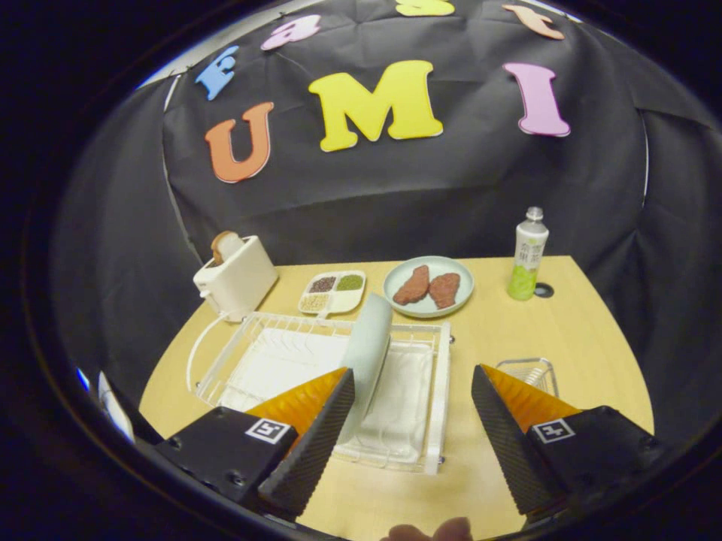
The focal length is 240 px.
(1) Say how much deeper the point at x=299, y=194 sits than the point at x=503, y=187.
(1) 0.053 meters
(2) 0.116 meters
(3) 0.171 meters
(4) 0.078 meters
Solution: (3)
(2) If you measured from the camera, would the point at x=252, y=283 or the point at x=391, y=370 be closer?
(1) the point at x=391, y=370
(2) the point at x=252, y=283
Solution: (1)
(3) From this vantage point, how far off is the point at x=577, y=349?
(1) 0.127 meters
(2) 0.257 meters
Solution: (2)
